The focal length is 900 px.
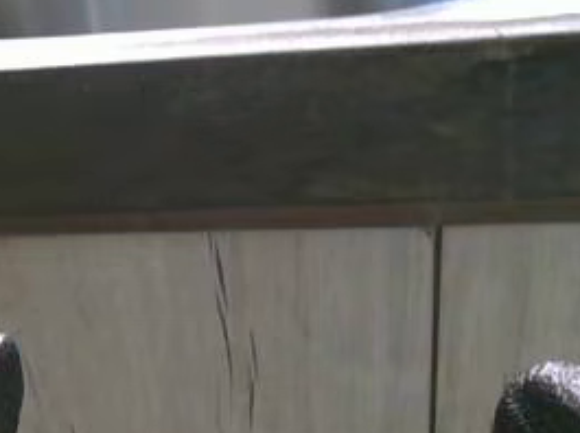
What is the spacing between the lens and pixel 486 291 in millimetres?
450

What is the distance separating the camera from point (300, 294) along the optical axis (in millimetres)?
458

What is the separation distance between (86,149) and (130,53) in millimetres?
50

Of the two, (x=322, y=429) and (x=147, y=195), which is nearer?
(x=147, y=195)

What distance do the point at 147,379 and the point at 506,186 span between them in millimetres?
222

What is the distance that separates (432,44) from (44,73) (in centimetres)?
17.0

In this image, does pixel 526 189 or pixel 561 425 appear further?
pixel 526 189

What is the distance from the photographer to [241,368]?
0.484 meters

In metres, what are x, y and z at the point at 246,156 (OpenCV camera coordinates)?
(-0.021, -0.027, 0.411)

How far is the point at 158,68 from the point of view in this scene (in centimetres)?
39.6

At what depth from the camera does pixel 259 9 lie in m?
0.882

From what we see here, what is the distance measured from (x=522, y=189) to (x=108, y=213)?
0.193 metres

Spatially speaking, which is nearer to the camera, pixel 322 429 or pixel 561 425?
pixel 561 425

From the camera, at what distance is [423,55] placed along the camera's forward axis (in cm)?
38.4

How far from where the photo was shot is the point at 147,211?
431 millimetres

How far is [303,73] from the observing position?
392 mm

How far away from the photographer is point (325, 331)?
468mm

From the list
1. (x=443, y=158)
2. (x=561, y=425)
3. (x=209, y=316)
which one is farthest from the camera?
(x=209, y=316)

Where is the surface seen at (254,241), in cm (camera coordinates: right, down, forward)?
(-1.8, 1.3, 44.6)

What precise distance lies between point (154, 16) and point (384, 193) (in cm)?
53.9

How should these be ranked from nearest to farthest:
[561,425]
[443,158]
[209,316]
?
[561,425] → [443,158] → [209,316]

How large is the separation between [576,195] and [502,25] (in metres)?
0.083

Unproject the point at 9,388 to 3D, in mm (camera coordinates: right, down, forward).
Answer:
(-32, 19, 97)
